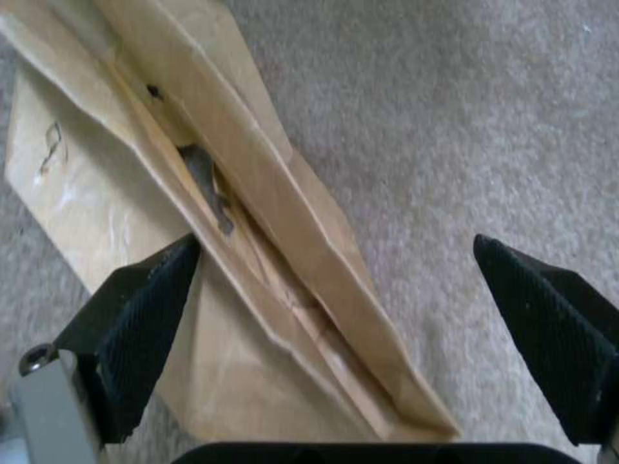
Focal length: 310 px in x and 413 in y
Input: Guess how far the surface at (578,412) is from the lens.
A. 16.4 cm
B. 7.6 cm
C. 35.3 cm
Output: B
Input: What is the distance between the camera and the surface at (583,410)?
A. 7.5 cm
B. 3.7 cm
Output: A
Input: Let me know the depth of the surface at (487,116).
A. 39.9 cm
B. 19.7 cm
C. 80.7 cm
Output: B
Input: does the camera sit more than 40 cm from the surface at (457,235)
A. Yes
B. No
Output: B
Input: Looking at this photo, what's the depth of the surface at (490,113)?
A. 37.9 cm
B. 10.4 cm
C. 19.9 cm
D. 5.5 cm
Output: C
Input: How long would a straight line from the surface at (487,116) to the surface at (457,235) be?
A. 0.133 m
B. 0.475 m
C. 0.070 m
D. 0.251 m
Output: C
